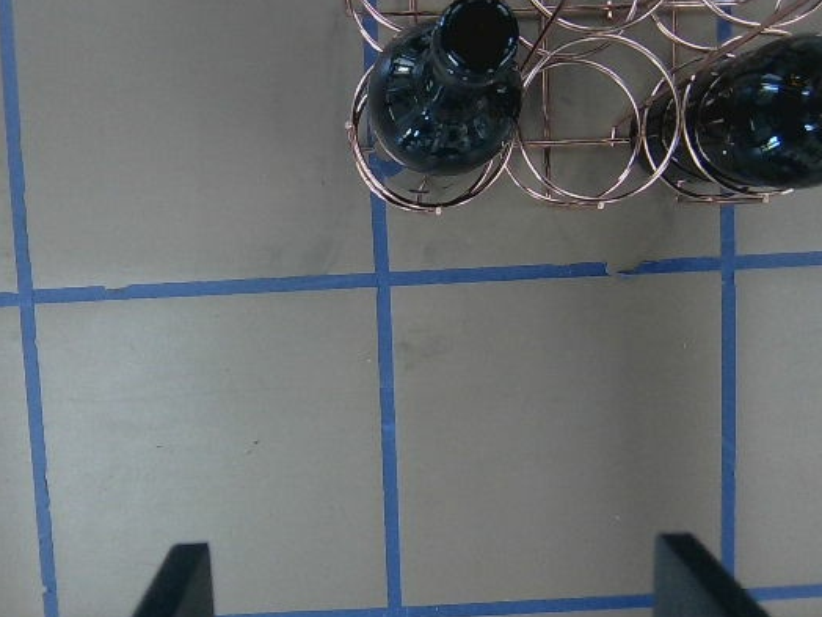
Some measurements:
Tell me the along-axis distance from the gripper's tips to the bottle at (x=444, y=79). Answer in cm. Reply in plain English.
Looking down the gripper's axis, the fingertips are behind the bottle at (x=444, y=79) by 10.0 centimeters.
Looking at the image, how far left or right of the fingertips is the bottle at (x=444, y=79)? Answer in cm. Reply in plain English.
Measured left/right from the fingertips, the bottle at (x=444, y=79) sits 1.2 centimeters right.
